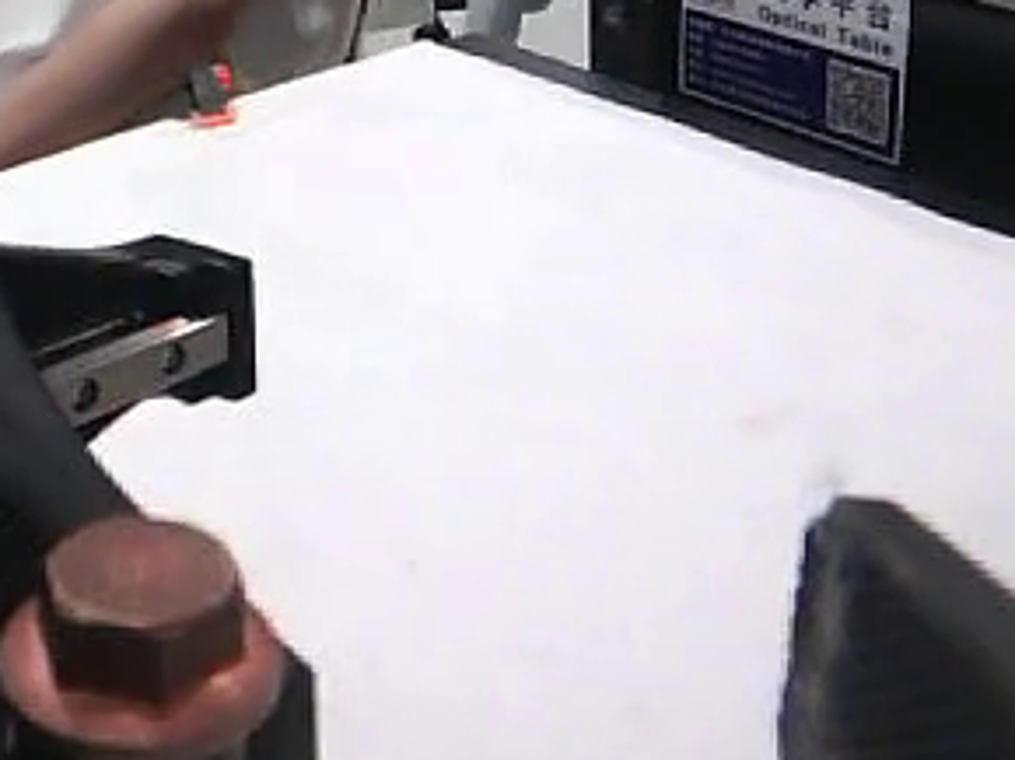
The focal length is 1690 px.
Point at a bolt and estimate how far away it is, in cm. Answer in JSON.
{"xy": [141, 593], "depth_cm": 12.1}
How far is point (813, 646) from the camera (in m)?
0.114
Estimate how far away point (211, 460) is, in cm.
46.5
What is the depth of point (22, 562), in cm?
14.1
